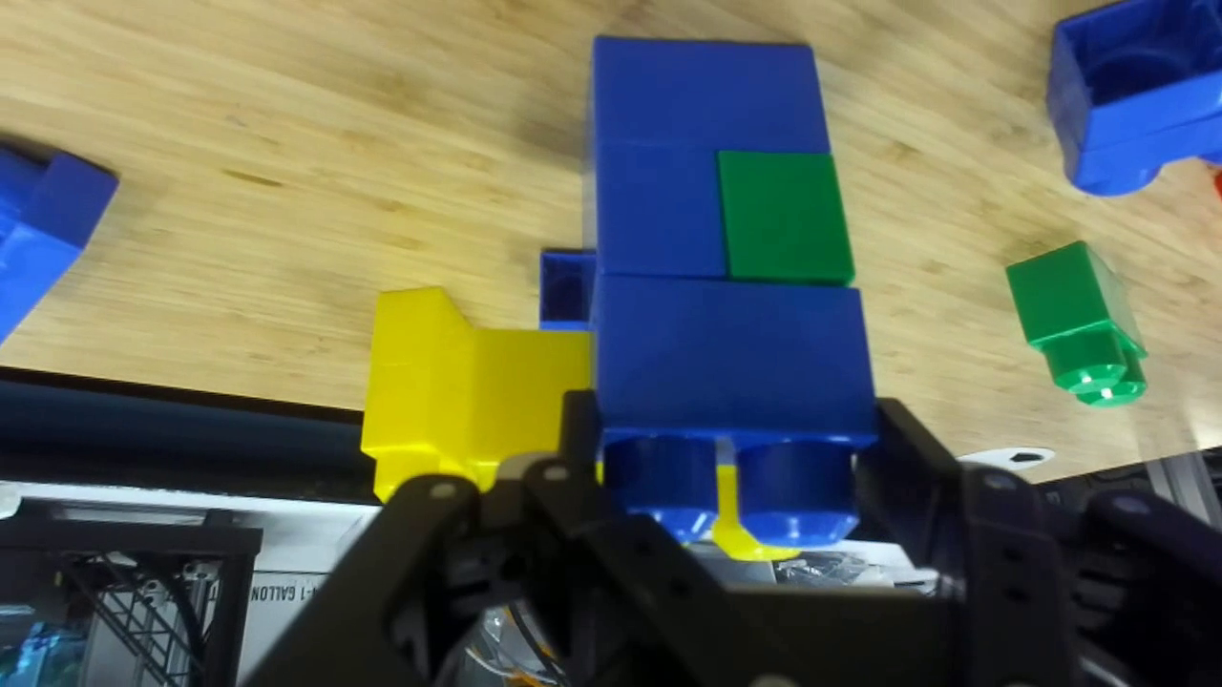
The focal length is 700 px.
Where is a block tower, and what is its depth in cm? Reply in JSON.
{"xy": [727, 322], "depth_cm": 16.0}
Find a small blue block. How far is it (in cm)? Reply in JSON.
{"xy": [566, 265], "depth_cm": 29.0}
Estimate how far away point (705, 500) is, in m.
0.150
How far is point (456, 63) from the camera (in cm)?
20.3
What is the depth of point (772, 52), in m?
0.197
